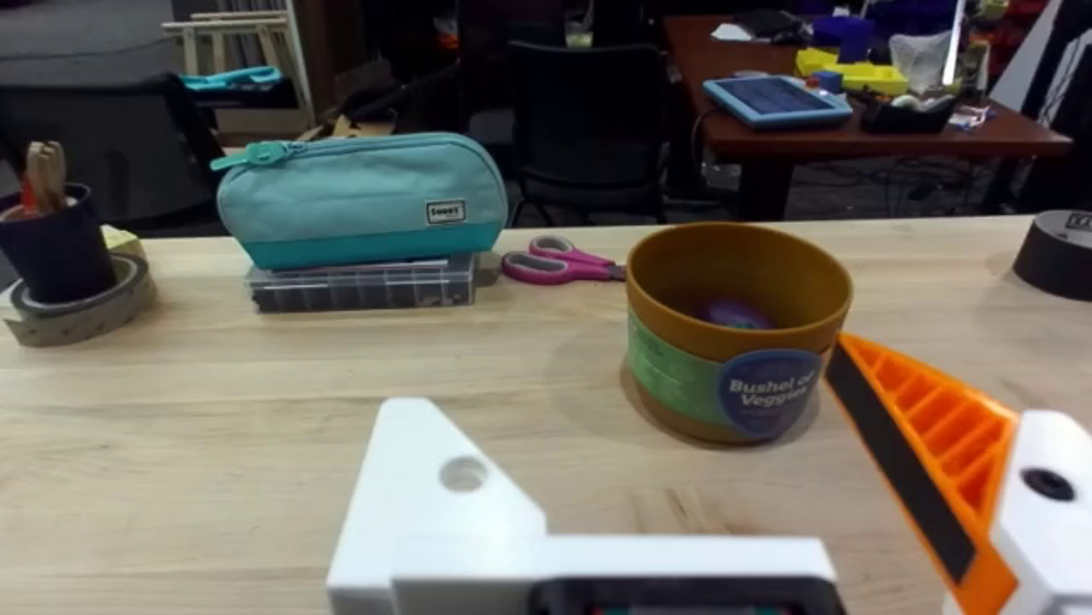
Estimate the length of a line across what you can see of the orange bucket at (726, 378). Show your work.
Actual span ≈ 15.5 cm
Edge pixels: (738, 224), (738, 443)
Span in the image = 443 - 224 = 219 px
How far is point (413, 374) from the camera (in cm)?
45.8
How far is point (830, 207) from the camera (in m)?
2.73
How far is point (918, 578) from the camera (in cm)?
31.9
